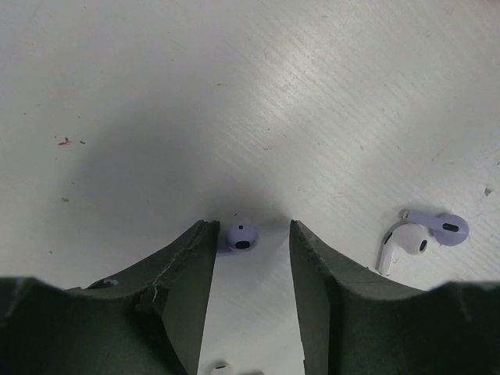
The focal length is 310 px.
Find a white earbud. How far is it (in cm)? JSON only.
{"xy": [408, 237], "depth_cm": 15.2}
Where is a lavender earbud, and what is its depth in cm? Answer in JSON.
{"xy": [450, 228], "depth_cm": 14.7}
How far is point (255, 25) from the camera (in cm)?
12.7
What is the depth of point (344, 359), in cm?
6.6
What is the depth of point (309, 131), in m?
0.14
